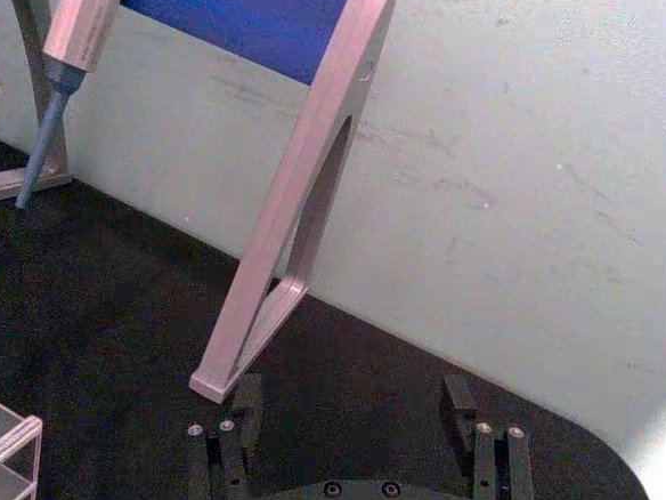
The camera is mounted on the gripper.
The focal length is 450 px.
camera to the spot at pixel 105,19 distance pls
Maybe 26.6 centimeters.
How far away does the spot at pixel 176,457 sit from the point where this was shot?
Estimated at 25.5 centimeters.
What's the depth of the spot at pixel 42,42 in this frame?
It's 37.4 centimeters away.
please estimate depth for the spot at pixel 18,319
Estimated at 29.8 centimeters.
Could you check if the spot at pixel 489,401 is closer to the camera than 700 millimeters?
Yes.
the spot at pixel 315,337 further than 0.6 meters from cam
No.
